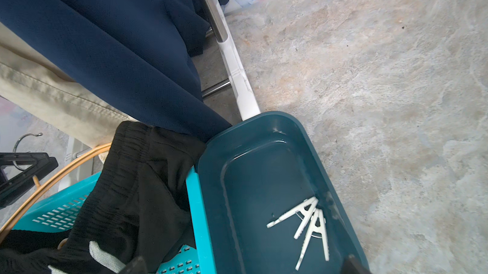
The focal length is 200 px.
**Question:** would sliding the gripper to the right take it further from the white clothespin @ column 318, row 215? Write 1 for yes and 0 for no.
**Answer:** 0

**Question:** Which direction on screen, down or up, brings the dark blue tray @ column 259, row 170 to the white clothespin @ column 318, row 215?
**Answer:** down

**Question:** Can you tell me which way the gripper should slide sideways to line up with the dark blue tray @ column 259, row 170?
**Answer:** right

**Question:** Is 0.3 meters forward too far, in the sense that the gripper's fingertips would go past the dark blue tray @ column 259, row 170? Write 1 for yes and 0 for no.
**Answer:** 1

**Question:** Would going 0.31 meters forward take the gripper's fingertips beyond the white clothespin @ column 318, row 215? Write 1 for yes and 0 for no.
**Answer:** 1

